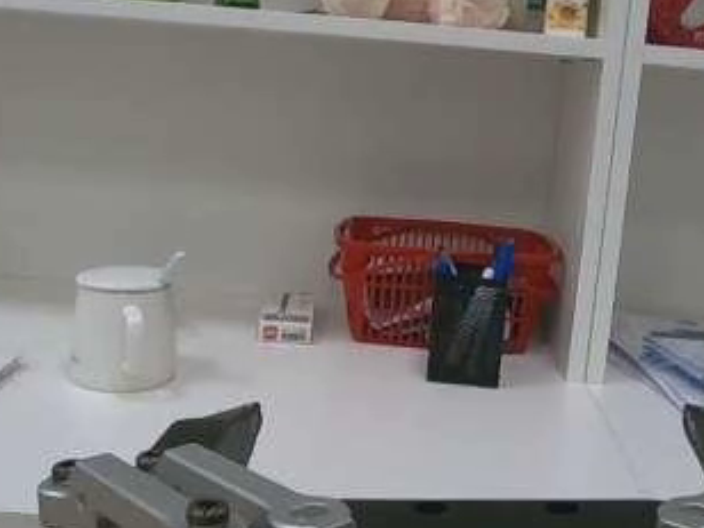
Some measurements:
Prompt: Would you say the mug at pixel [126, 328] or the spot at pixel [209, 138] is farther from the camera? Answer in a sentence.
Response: The spot at pixel [209, 138] is further.

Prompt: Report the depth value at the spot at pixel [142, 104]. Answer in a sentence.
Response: The camera is 1.123 m from the spot at pixel [142, 104].

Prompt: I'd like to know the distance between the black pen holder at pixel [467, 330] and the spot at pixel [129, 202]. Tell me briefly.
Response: Just about 0.500 m.

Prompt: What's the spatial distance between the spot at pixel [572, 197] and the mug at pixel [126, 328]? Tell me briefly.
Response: Somewhere around 0.481 m.

